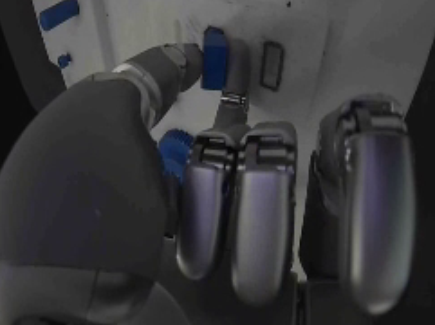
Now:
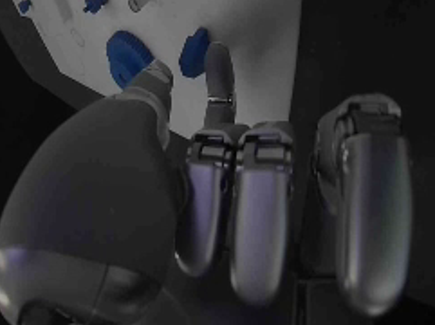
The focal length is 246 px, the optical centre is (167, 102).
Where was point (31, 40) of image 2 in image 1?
[51, 82]
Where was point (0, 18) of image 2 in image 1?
[16, 45]
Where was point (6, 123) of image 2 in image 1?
out of view
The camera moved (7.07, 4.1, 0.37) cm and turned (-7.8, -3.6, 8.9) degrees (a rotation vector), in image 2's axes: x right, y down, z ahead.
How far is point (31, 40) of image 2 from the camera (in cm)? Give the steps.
In image 1: (51, 82)
Lens distortion: too large to triangulate
Depth ≈ 43.9 cm
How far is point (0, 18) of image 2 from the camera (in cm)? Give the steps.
In image 1: (16, 45)
Lens distortion: too large to triangulate
Depth ≈ 51.2 cm
